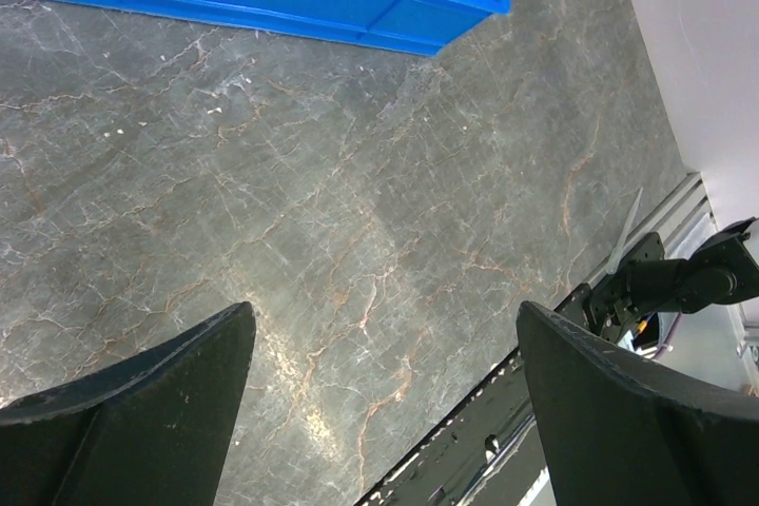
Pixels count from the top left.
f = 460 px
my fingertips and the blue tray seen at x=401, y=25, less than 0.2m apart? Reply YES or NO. NO
